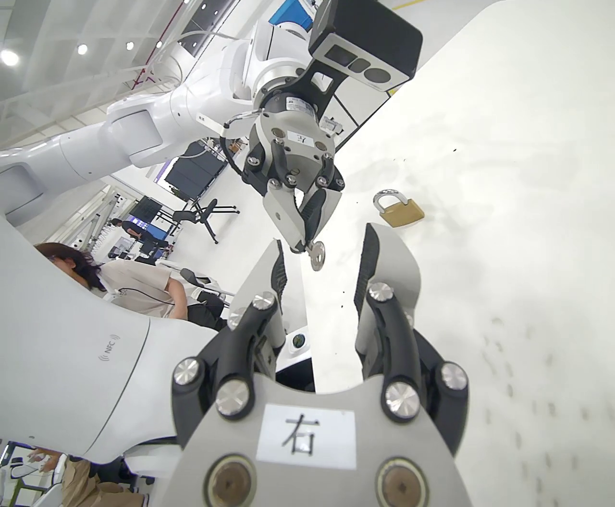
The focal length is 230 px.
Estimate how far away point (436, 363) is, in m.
0.07
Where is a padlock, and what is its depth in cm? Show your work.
Position in the image: (404, 211)
Edge pixels: (385, 220), (406, 199)
Apparent size = √((406 - 385)² + (220 - 199)²) = 30 px
Actual size ≈ 3.8 cm
Depth = focal length × actual size / apparent size = 230 × 3.8 / 30 = 29.1 cm
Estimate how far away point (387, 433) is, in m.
0.05
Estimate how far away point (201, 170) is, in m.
4.58
